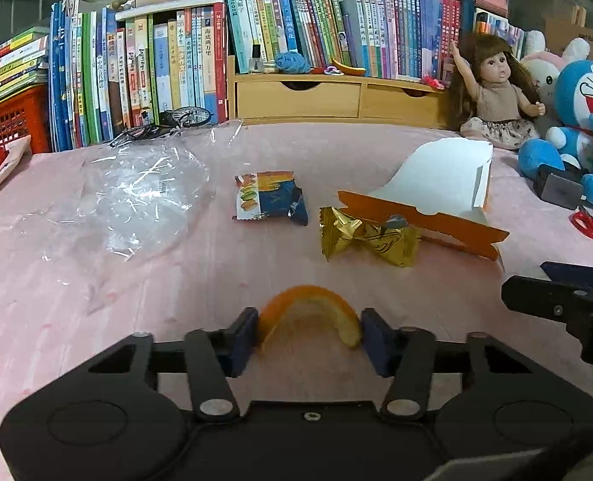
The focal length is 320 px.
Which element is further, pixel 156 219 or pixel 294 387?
pixel 156 219

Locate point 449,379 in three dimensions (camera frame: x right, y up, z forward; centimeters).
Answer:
(7.5, -6.9, 13.4)

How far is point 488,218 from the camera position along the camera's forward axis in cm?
27.6

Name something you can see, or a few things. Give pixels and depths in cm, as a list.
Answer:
- orange peel (308, 294): 14.6 cm
- gold wrapper (366, 237): 20.1 cm
- pink table (79, 302): 17.3 cm

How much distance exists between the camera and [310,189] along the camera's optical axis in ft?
1.023

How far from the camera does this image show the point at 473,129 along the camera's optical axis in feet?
1.726

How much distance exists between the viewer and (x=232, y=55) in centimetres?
52.4

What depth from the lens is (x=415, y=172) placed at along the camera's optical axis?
0.318 meters

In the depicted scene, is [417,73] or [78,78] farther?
[417,73]

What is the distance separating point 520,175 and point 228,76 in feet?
1.703

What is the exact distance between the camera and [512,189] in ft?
1.126

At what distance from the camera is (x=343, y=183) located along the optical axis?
1.073ft

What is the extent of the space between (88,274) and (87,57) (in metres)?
0.499

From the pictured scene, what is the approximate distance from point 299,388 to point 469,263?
0.159 m

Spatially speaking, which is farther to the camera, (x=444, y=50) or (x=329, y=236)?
(x=444, y=50)

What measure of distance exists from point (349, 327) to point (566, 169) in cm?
45.7

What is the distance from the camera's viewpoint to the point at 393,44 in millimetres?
538

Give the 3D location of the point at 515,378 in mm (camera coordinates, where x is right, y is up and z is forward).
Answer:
(53, -34, 59)
